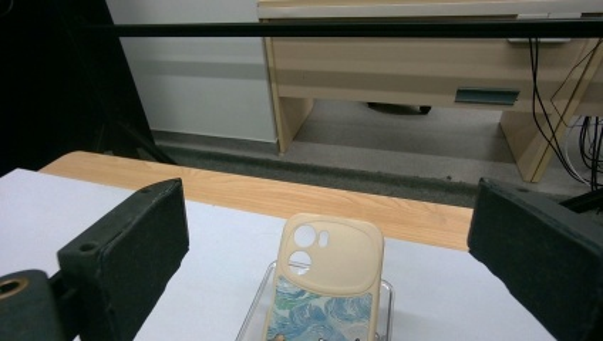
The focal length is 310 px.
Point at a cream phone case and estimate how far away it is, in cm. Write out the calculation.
Position in the image: (324, 301)
Endpoints: (274, 276), (379, 285)
Size in the image = √((379 - 274)² + (285 - 276)²) = 105 px
Actual size ≈ 7.9 cm
Distance from the camera = focal length × actual size / size in the image = 310 × 7.9 / 105 = 23.3 cm
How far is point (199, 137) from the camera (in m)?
1.79
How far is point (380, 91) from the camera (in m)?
1.34
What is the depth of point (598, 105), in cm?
110.9
